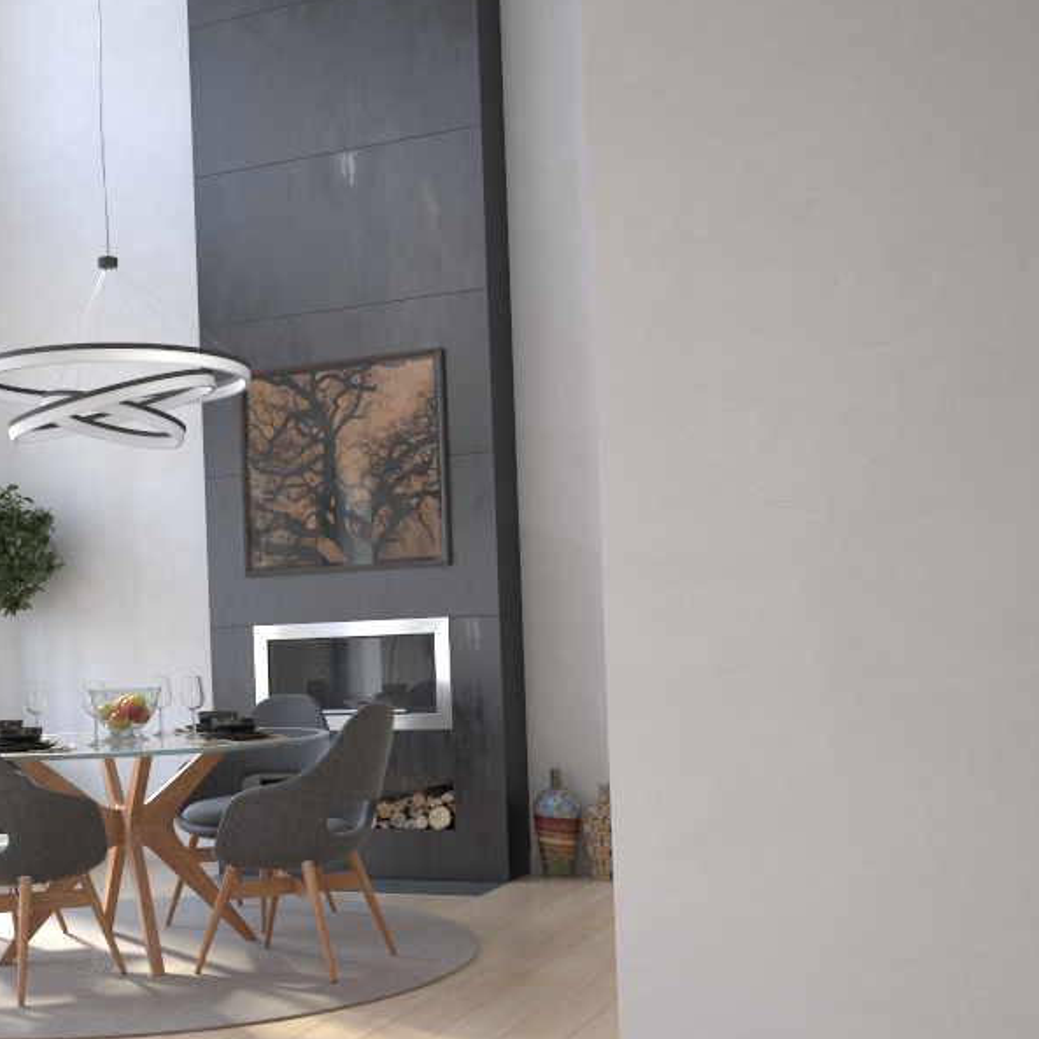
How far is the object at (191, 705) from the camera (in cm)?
555.3
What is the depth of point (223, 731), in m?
6.023
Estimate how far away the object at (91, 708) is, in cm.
531.9
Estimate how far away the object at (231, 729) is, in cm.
533.0
